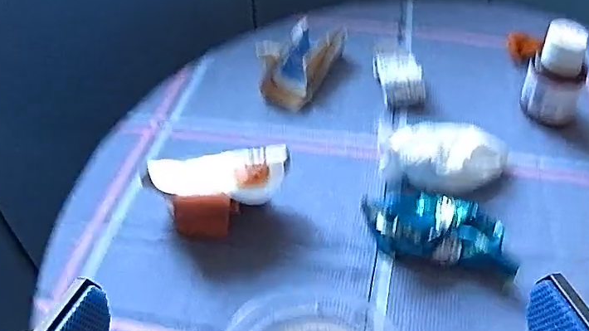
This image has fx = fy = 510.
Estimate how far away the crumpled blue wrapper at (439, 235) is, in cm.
28.1
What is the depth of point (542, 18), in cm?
47.7
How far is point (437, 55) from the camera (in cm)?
42.3
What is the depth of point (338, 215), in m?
0.298
